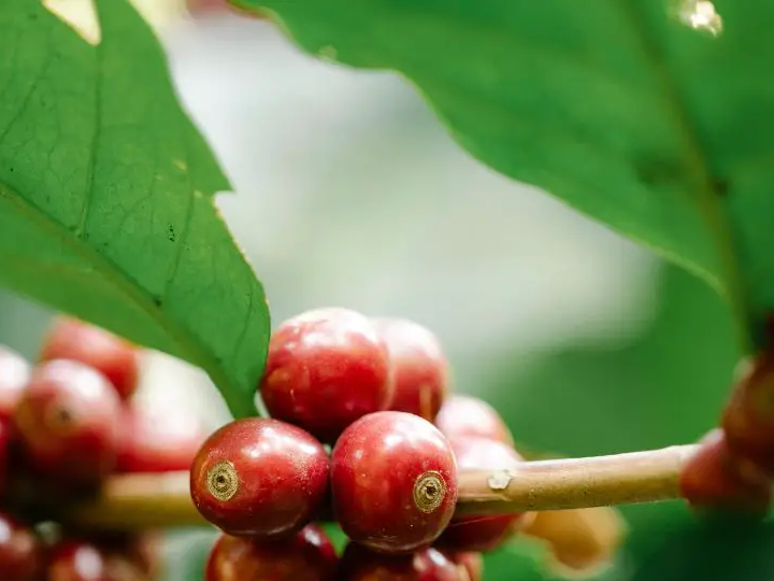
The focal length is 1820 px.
how far apart the coffee cherry @ (393, 481) and point (95, 62)
Use centimetres. Write numbers in words.
Five centimetres

Say the depth of the coffee cherry @ (393, 481). Use centimetres. Write numbers in words.
Eighteen centimetres

For this photo, is the cluster of coffee cherries @ (354, 479) or point (44, 568) closer to the camera?
The cluster of coffee cherries @ (354, 479)

